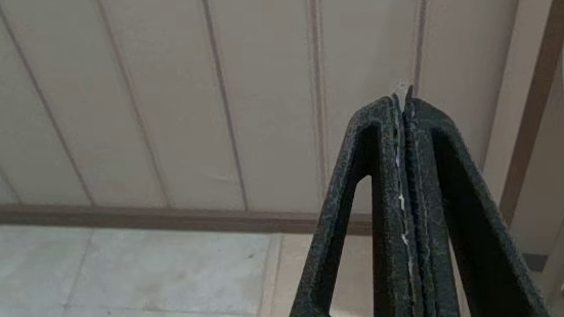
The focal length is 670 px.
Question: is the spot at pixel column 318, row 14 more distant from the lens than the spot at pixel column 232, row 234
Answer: no

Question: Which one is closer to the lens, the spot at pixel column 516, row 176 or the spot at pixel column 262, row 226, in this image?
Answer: spot at pixel column 516, row 176

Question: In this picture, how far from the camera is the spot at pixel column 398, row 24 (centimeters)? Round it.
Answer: 73

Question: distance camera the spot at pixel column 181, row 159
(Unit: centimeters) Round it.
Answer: 95

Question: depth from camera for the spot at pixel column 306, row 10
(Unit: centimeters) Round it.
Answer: 73

